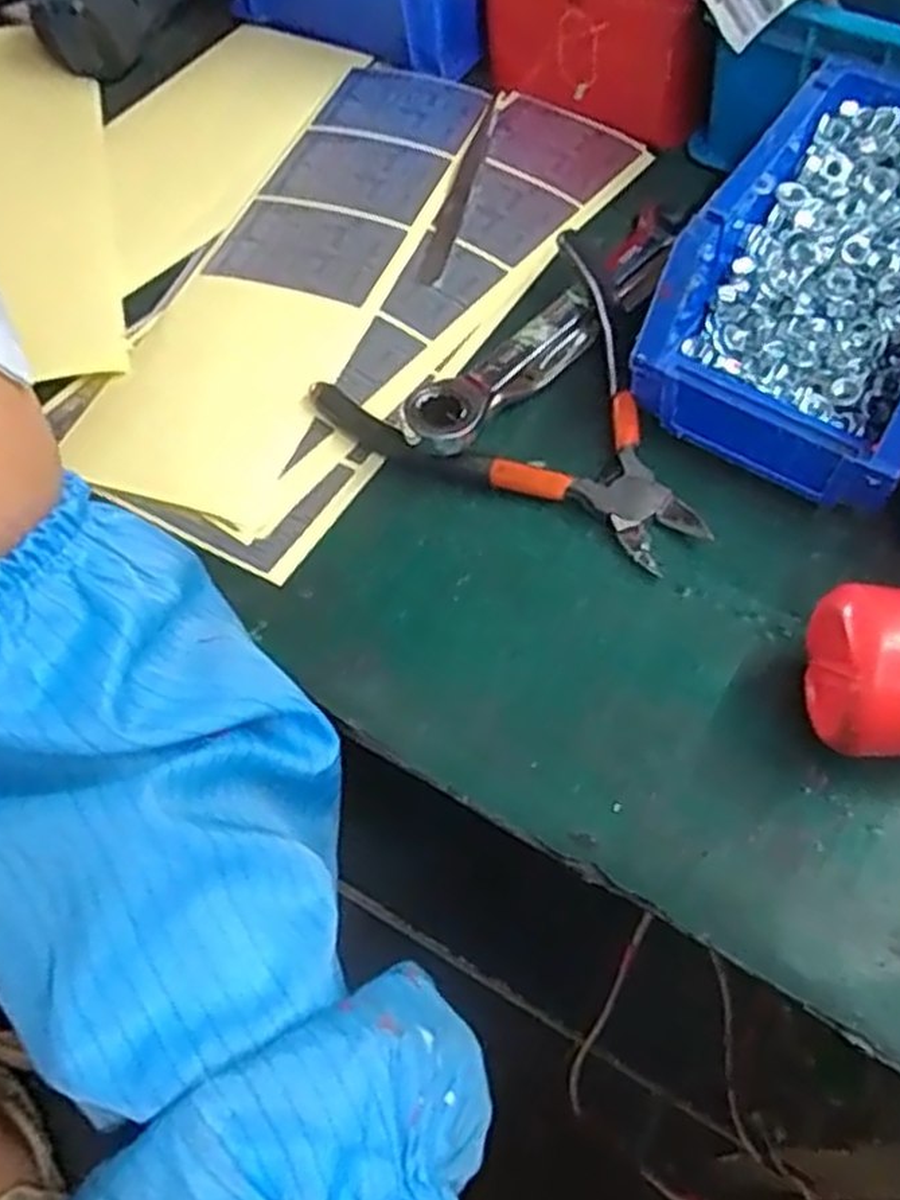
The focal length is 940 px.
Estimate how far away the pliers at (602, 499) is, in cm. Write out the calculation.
Edge pixels: (312, 391), (708, 540)
Real span parallel to the image plane ≈ 15.7 cm
Span in the image = √((708 − 312)² + (540 − 391)²) = 423 px
Depth = focal length × real span ÷ span in the image = 940 × 15.7 ÷ 423 = 34.9 cm
